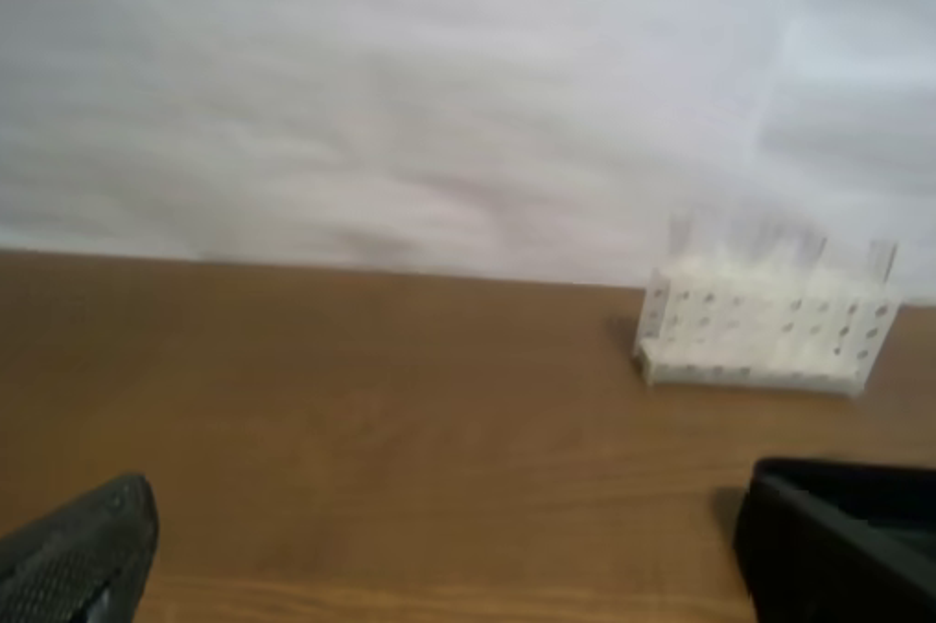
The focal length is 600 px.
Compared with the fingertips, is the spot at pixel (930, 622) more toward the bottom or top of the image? The spot at pixel (930, 622) is closer to the bottom edge than the fingertips.
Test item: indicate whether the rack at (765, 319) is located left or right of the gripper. From what I can see, right.
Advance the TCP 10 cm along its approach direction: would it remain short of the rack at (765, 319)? yep
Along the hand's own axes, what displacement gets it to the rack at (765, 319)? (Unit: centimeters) Move 22.9 cm right, 13.8 cm down and 32.1 cm forward.
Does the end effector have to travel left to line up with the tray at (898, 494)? nope
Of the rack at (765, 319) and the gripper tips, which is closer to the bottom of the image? The gripper tips are closer to the bottom edge than the rack at (765, 319).
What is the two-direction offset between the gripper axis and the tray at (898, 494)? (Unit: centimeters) Go 25.9 cm right and 18.3 cm down.
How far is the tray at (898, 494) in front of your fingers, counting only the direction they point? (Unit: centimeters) 19.2 cm forward.
